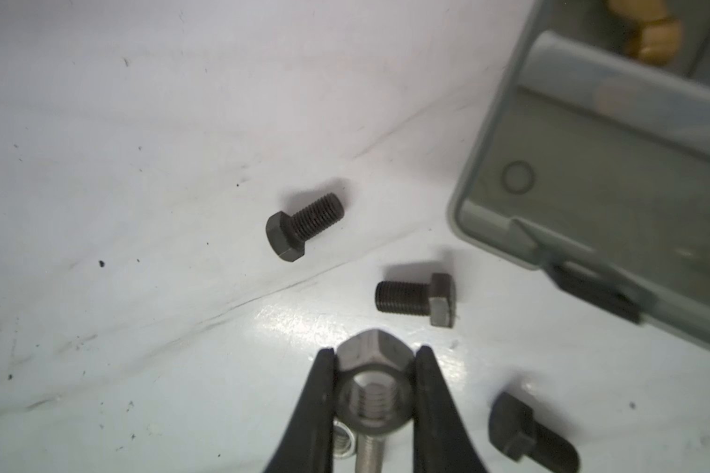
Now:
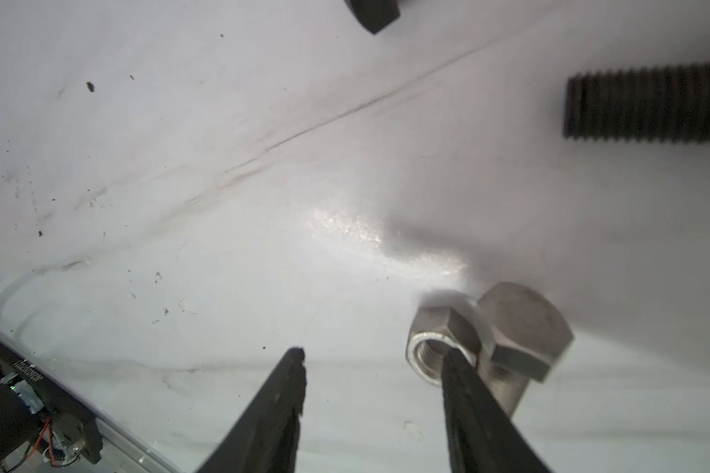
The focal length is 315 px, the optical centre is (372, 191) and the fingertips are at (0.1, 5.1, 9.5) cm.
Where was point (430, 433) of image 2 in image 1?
out of view
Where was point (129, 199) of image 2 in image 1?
[116, 342]
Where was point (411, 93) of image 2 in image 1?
[314, 281]
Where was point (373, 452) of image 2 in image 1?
out of view
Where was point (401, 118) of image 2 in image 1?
[310, 293]
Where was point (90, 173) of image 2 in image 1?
[84, 323]
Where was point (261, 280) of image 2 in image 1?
[220, 398]
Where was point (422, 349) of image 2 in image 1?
[335, 432]
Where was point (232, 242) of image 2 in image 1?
[200, 371]
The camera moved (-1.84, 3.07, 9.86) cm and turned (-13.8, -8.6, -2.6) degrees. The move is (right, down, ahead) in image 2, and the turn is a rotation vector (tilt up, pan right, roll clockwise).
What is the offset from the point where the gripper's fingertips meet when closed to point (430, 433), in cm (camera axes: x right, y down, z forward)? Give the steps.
Same point in image 1: out of view, so can't triangulate
Estimated depth ≈ 13.8 cm
Right of the camera ≈ 2.6 cm
Down from the camera ≈ 9.9 cm
From the fingertips = (right, down, depth) - fingertips = (2.6, 9.9, 13.8) - (0.1, 5.1, 9.5) = (2.5, 4.8, 4.3) cm
Would closing now pinch that exact spot? no
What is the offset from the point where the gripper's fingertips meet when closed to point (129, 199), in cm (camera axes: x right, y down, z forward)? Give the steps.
Same point in image 1: (116, 342)
Lens distortion: small
Corrected for the turn = (116, 342) rotated by (13.8, 8.6, 2.6) degrees = (197, 239)
Disparity in x = 197 - 129 = 68 px
Pixels from centre = 197 - 372 = -175 px
Depth = (focal length · move right - pixels from centre · move ahead) / disparity = (315 · (-1.84) - (-175) · 9.86) / 68 = (-579.6 - (-1725.5)) / 68 = 1145.9 / 68 = 16.9 cm
Right of the camera = (x - centre x) · depth / focal length = (129 - 372) · 16.9 / 315 = -13.0 cm
Down from the camera = (y - centre y) · depth / focal length = (199 - 191) · 16.9 / 315 = 0.4 cm
From the fingertips = (right, down, depth) - fingertips = (-13.0, 0.4, 16.9) - (0.1, 5.1, 9.5) = (-13.1, -4.7, 7.4) cm
Would closing now pinch that exact spot? no
